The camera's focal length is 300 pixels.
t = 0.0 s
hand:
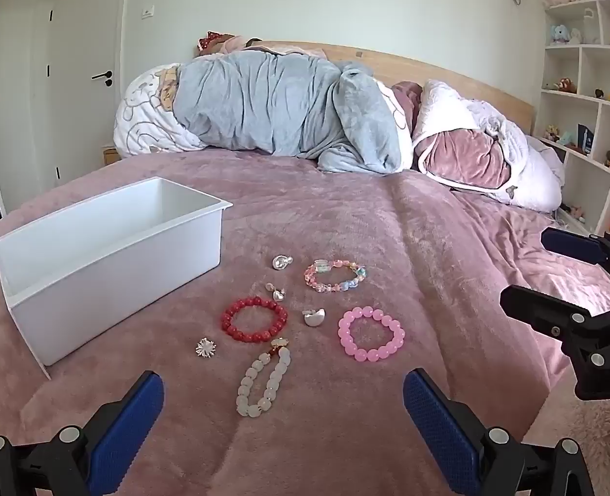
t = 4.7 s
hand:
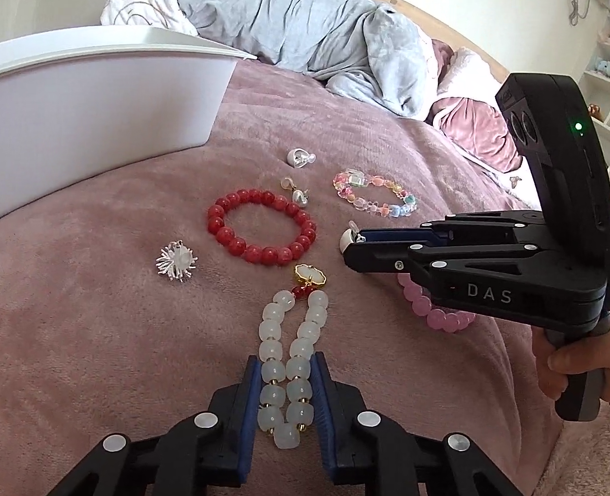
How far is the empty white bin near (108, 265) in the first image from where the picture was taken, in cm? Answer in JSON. {"result_cm": 24.7}
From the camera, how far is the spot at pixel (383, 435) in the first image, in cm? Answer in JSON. {"result_cm": 19.5}
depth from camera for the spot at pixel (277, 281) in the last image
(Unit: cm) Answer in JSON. {"result_cm": 15.5}
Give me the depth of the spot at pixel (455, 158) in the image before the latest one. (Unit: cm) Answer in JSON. {"result_cm": 94.0}
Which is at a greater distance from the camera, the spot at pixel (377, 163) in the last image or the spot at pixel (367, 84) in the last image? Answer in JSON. {"result": "spot at pixel (367, 84) in the last image"}
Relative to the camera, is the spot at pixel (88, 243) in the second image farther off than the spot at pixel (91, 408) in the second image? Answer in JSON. {"result": true}
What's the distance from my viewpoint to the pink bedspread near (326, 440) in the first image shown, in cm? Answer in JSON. {"result_cm": 19.1}
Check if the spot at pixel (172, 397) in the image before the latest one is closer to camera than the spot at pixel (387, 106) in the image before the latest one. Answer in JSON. {"result": true}
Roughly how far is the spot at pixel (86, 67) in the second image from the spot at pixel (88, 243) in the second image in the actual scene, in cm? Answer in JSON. {"result_cm": 10.2}
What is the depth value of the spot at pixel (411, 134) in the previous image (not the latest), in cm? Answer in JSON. {"result_cm": 95.4}
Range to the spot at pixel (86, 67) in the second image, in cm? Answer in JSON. {"result_cm": 10.9}
